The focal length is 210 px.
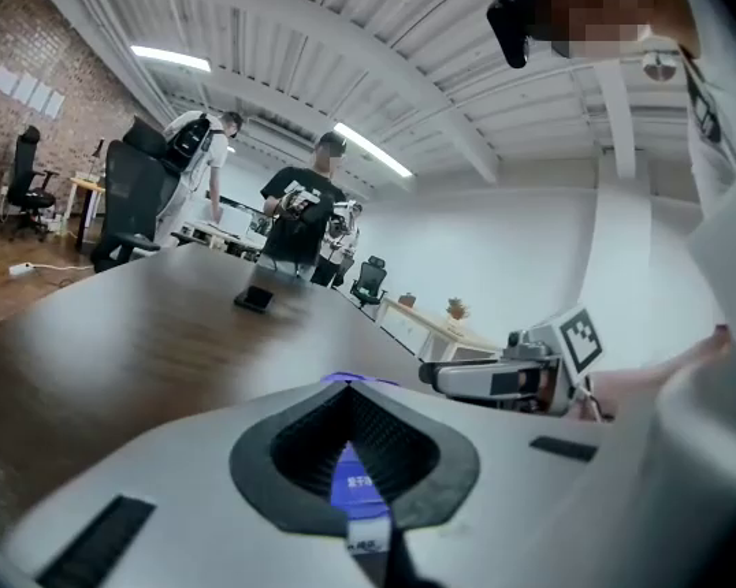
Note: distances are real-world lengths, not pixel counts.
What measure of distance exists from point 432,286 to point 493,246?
38.66 inches

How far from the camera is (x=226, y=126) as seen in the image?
45.58 inches

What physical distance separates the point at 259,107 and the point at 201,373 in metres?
4.338

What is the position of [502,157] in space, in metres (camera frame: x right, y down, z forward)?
(1.788, -1.700, 2.135)

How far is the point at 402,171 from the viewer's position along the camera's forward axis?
98.47 inches

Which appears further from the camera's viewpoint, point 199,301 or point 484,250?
point 484,250

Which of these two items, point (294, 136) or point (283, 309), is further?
point (294, 136)

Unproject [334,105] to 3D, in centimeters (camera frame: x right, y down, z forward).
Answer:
(-40.3, -263.0, 220.9)

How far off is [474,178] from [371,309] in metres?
2.720

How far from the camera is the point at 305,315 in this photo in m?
0.561

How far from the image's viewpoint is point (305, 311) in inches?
23.45

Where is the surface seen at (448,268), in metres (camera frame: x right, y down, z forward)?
(1.118, -0.341, 2.808)

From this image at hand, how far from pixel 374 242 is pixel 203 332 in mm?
4173

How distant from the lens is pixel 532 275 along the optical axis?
1919 mm

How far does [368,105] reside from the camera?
2.070 meters

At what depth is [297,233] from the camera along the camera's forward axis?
3.209 ft

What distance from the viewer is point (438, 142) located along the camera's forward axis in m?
2.386

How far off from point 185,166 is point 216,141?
1.141 ft

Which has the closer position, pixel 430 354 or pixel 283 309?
pixel 283 309

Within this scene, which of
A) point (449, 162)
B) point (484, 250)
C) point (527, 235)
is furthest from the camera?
point (449, 162)

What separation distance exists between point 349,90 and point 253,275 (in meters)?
2.672

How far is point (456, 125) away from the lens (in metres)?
1.705

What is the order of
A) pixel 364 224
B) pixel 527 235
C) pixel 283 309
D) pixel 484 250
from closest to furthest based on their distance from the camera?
pixel 283 309 → pixel 527 235 → pixel 484 250 → pixel 364 224
